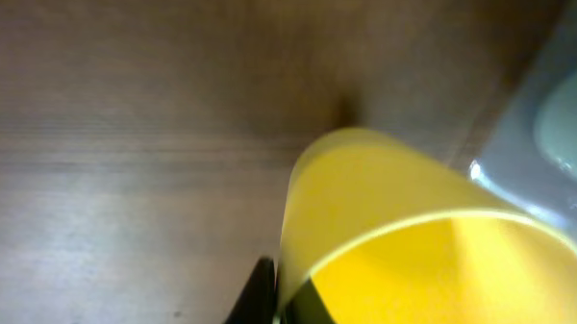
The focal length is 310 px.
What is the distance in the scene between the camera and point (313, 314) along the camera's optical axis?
0.198ft

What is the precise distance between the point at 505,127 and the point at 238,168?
0.146m

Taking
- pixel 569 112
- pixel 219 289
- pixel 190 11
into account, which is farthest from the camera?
pixel 219 289

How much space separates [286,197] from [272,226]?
2.3 centimetres

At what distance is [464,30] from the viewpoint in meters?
0.145

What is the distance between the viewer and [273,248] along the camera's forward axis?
7.85 inches

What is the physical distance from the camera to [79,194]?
177 mm

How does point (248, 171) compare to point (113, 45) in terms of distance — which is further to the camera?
point (248, 171)

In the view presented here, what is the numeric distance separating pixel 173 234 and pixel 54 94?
9.9cm

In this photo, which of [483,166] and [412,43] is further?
[483,166]

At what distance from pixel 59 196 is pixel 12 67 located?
0.073 meters

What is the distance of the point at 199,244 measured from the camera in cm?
19.6

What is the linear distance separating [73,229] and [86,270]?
0.034 m

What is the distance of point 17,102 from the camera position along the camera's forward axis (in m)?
0.153

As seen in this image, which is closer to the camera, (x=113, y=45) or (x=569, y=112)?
(x=113, y=45)

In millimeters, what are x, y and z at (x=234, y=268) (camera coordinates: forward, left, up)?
(206, 36, -71)

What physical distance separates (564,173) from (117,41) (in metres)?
0.248

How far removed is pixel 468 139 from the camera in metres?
0.170

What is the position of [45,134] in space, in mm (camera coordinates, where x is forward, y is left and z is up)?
(161, 128, 15)

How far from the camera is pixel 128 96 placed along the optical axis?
0.503 ft

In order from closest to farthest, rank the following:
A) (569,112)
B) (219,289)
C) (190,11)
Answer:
(190,11)
(569,112)
(219,289)

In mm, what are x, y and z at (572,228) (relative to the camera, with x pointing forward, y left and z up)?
(198, -179, -42)

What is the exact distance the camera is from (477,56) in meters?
0.150
